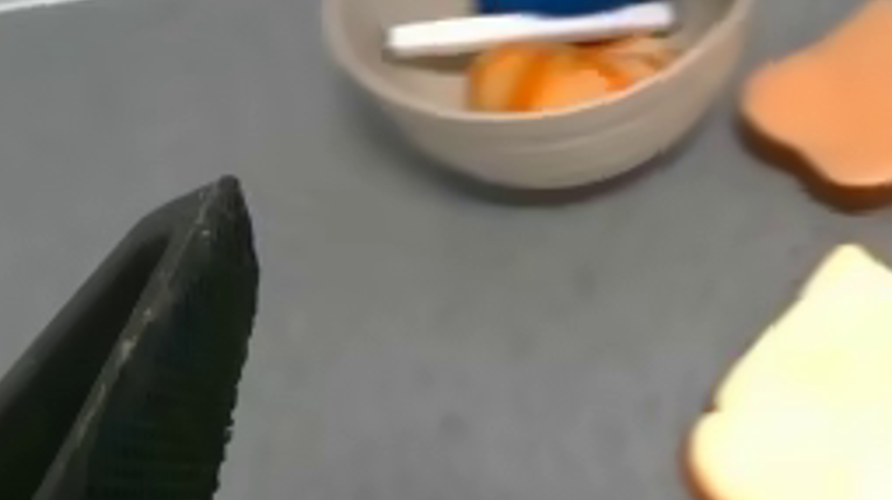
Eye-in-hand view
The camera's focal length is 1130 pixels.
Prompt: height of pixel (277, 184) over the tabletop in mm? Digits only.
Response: 0

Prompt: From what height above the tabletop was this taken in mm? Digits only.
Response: 415

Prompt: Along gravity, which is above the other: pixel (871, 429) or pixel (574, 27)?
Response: pixel (574, 27)

